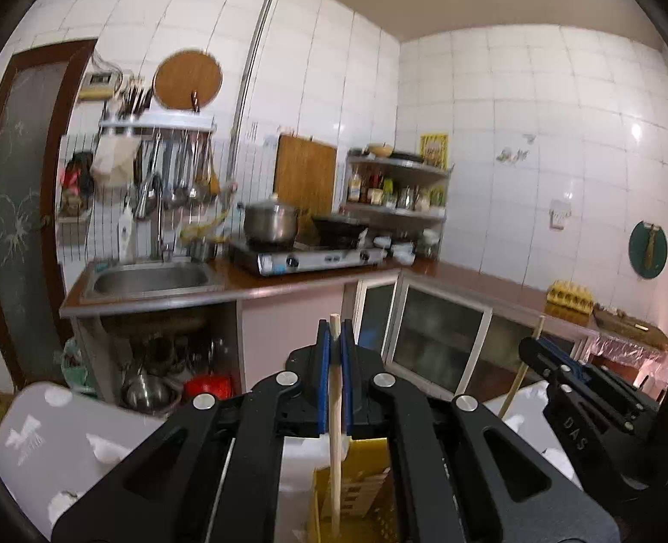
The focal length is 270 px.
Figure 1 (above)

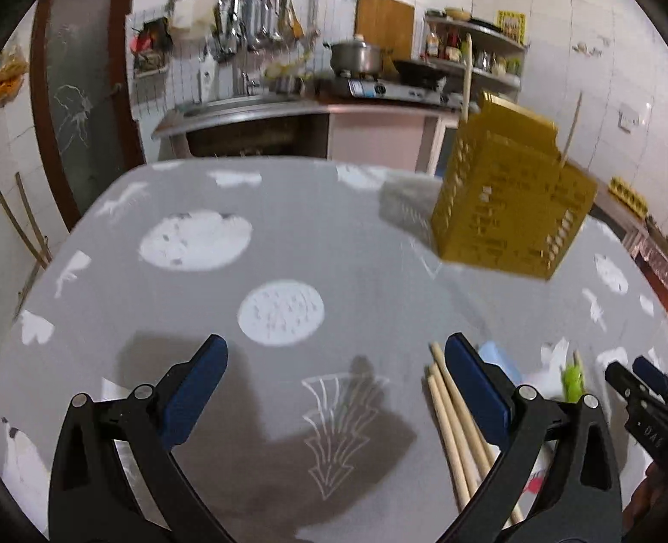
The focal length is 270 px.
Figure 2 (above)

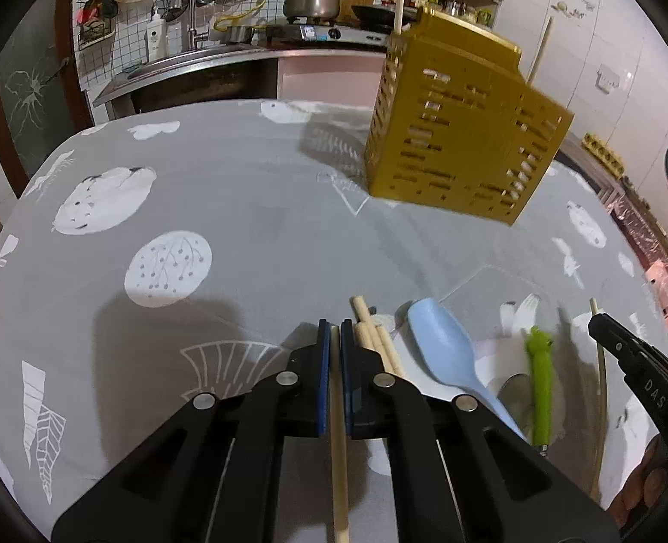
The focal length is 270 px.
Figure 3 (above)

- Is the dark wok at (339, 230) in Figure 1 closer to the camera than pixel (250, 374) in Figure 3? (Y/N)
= N.
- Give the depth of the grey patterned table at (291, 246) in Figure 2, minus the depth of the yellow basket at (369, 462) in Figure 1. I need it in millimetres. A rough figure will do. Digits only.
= 75
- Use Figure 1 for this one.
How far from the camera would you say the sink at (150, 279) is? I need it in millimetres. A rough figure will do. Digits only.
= 811
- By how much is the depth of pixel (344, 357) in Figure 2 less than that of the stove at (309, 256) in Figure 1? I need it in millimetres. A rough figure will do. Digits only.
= 929
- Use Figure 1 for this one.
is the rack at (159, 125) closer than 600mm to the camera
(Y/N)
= N.
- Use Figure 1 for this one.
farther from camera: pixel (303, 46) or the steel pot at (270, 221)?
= pixel (303, 46)
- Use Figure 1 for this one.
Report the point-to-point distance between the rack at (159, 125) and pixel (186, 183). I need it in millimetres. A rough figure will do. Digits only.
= 325
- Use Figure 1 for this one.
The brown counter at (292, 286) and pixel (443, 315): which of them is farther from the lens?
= pixel (443, 315)
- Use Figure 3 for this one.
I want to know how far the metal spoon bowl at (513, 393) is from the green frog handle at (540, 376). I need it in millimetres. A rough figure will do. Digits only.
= 25
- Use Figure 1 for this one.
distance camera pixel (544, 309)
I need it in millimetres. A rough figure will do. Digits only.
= 936
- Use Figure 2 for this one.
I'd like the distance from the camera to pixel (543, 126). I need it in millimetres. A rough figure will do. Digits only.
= 190
